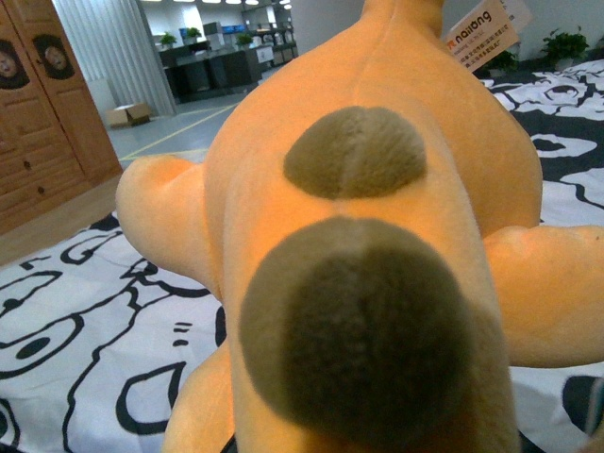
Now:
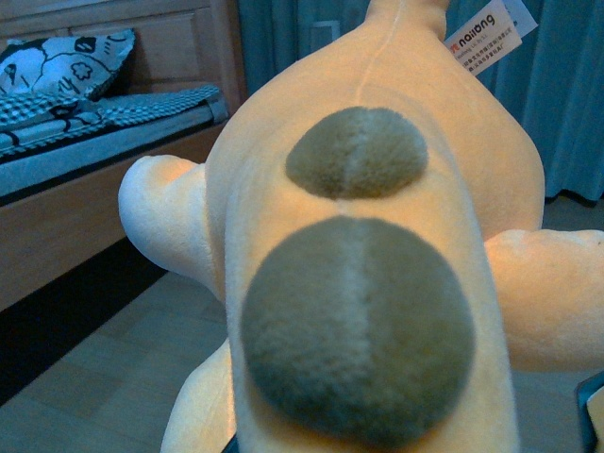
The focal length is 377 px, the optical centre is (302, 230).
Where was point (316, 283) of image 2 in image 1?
moved
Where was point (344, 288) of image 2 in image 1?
moved
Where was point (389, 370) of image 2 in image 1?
moved
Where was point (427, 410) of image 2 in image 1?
on the gripper
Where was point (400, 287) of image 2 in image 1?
moved
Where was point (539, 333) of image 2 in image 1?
moved
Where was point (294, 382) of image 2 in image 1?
moved
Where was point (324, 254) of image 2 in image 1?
moved
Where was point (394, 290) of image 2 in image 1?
moved
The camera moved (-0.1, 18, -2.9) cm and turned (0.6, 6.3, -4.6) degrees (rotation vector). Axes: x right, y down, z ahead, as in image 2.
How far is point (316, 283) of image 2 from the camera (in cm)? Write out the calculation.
Same point in image 1: it moved, so can't triangulate
Depth by eye ≈ 6.9 cm
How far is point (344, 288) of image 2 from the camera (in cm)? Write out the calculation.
Same point in image 1: it moved, so can't triangulate
Depth by eye ≈ 6.7 cm
